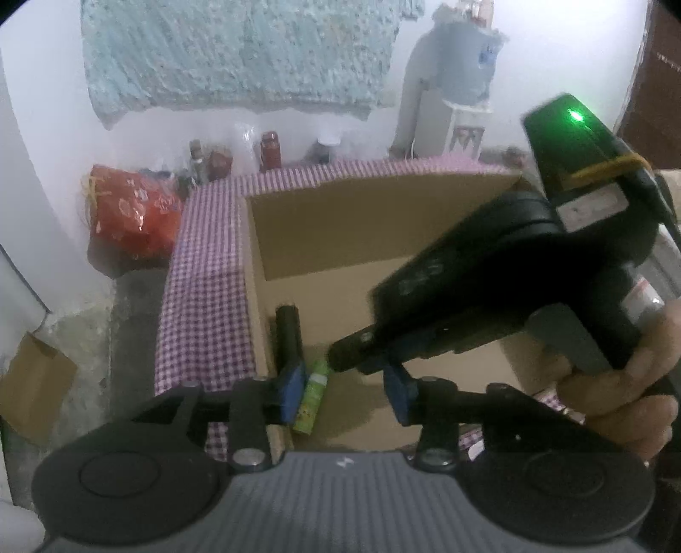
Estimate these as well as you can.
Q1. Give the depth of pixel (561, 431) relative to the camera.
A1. roughly 6.1 cm

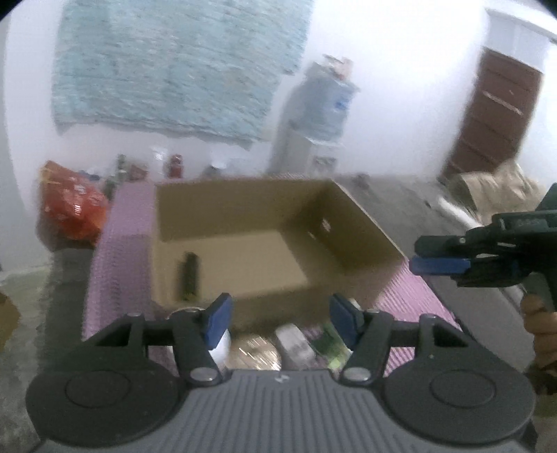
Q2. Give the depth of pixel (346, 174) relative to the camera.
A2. roughly 203.1 cm

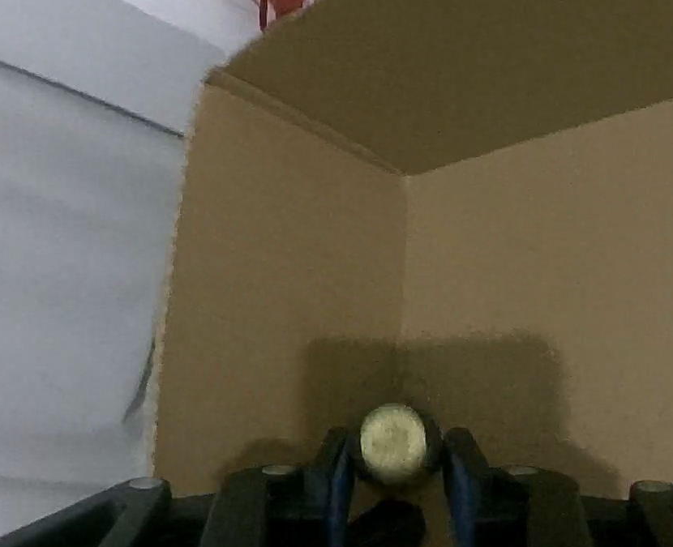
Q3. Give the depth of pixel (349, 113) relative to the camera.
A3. roughly 29.8 cm

